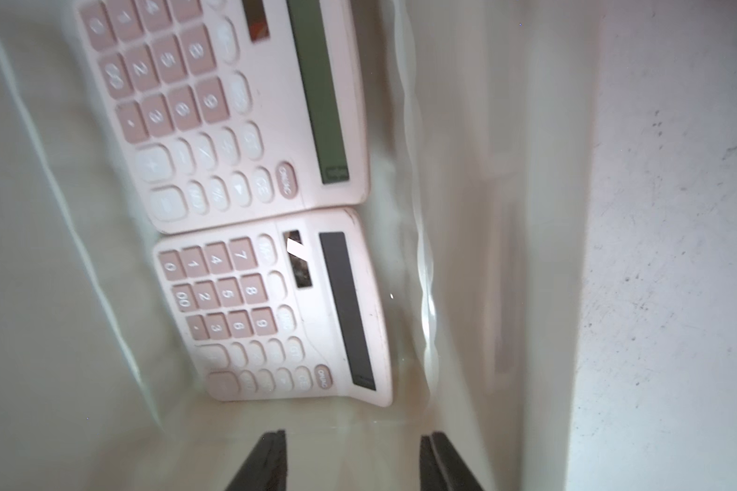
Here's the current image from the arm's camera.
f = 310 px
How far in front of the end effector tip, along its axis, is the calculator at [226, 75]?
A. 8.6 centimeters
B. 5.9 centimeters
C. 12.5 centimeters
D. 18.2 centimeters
C. 12.5 centimeters
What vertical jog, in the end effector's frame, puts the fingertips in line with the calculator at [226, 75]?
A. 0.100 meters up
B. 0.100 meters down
A. 0.100 meters up
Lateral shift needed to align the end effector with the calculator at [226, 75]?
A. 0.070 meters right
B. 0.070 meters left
B. 0.070 meters left
